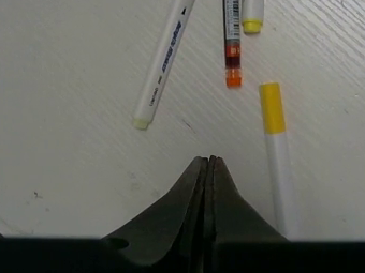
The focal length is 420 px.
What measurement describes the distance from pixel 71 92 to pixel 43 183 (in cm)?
6.8

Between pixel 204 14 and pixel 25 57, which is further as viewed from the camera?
pixel 25 57

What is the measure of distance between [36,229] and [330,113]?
21.7cm

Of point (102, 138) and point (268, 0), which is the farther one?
point (102, 138)

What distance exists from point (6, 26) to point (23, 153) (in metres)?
0.088

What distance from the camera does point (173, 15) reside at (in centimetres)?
25.7

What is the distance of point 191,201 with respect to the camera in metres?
0.105

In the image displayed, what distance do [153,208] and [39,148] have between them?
8.75 inches

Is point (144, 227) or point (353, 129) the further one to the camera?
point (353, 129)

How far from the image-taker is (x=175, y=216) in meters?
0.094

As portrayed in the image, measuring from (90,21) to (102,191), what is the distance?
114mm

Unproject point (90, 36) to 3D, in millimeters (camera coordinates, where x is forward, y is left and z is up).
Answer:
(280, 59, 65)

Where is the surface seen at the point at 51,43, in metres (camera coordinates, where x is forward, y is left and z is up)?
(0.288, 0.086, 0.063)

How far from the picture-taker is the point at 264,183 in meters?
0.264

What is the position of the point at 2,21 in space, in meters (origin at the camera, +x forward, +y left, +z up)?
(0.295, 0.121, 0.078)

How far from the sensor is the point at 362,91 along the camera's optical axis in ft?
0.788

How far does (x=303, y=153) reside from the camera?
25.5cm

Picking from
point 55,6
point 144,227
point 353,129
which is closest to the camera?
point 144,227

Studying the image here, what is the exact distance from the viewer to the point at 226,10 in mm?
248

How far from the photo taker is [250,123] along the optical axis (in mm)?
261

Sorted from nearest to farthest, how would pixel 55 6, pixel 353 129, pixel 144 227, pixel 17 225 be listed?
1. pixel 144 227
2. pixel 353 129
3. pixel 55 6
4. pixel 17 225

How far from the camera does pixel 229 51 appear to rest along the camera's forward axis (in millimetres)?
251

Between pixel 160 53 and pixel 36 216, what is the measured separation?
14.8cm
